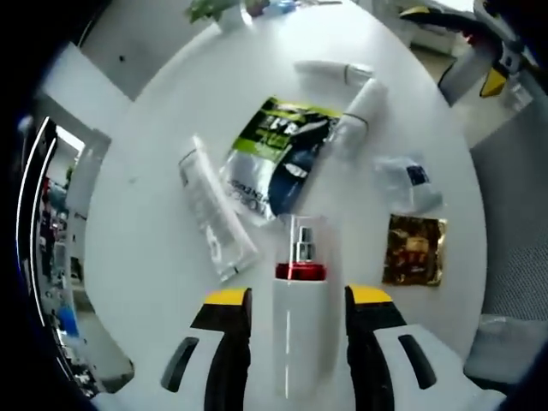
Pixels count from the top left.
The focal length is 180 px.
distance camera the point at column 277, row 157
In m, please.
0.191
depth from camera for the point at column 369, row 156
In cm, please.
17.0
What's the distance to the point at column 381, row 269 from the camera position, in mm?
141
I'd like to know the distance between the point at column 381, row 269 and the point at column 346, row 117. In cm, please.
14.6
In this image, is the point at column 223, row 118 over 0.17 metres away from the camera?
yes
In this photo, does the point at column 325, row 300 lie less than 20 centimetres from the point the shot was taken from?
yes
